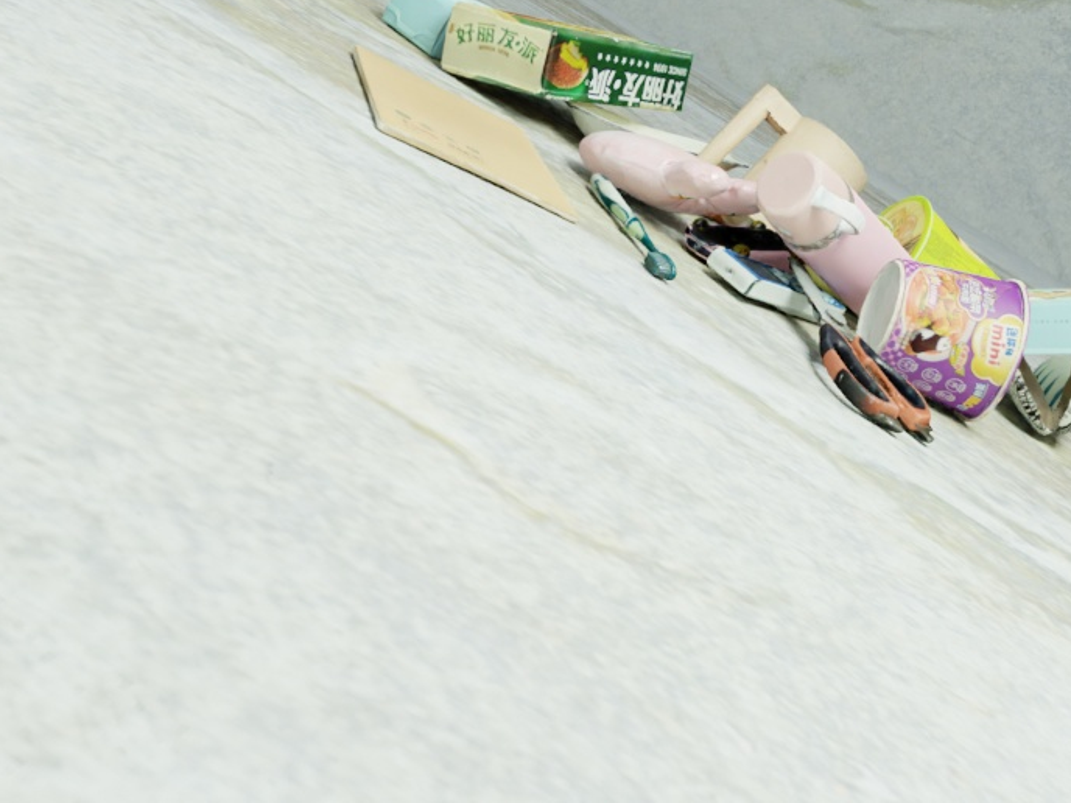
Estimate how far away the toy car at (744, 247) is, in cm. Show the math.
Edges: (684, 231), (789, 250)
Real size ≈ 8.4 cm
Size in pixels = √((789 − 684)² + (250 − 231)²) = 107 px
Focal length ≈ 1430 px
Distance from the camera = focal length × real size ÷ size in pixels = 1430 × 8.4 ÷ 107 = 112.3 cm
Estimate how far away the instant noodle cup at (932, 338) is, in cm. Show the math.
Edges: (857, 332), (1026, 332)
Real size ≈ 12.5 cm
Size in pixels = 1026 − 857 = 169 px
Distance from the camera = focal length × real size ÷ size in pixels = 1430 × 12.5 ÷ 169 = 105.8 cm
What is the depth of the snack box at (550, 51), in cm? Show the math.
Edges: (443, 36), (687, 89)
Real size ≈ 22.6 cm
Size in pixels = √((687 − 443)² + (89 − 36)²) = 250 px
Distance from the camera = focal length × real size ÷ size in pixels = 1430 × 22.6 ÷ 250 = 129.3 cm
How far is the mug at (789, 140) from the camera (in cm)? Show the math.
Edges: (743, 105), (859, 192)
Real size ≈ 12.2 cm
Size in pixels = √((859 − 743)² + (192 − 105)²) = 145 px
Distance from the camera = focal length × real size ÷ size in pixels = 1430 × 12.2 ÷ 145 = 120.3 cm
